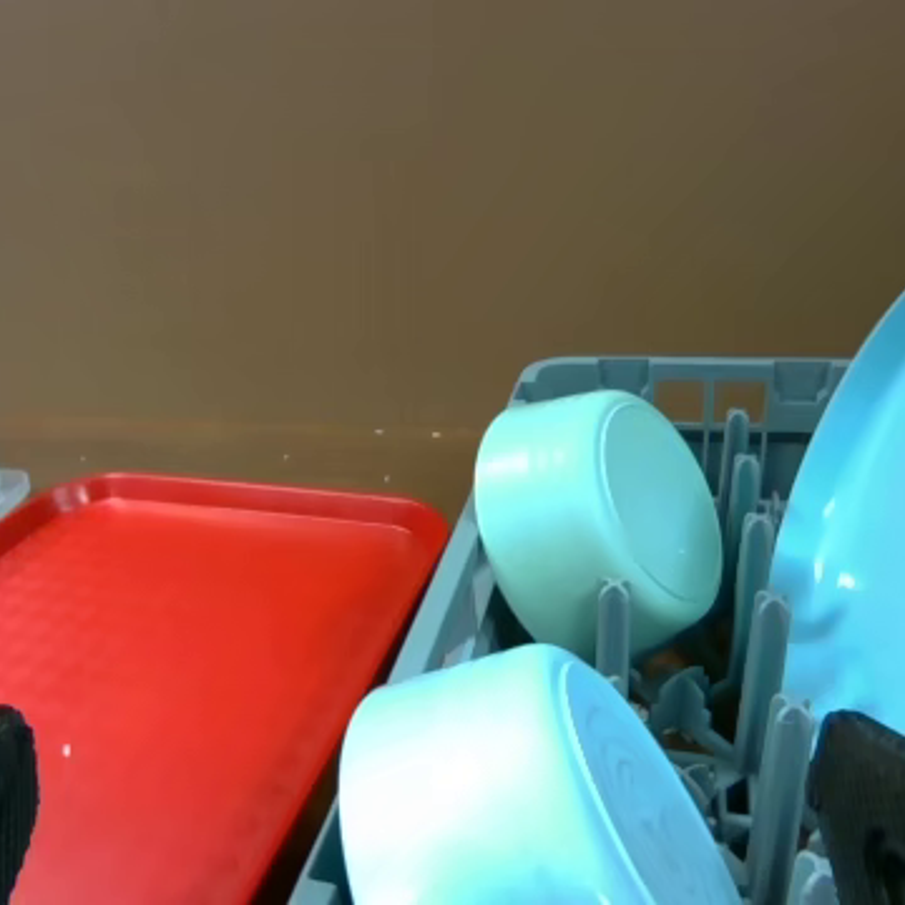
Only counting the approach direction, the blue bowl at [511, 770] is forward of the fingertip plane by 0.053 m.
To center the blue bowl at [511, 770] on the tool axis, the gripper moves 0.018 m to the right and 0.058 m down.
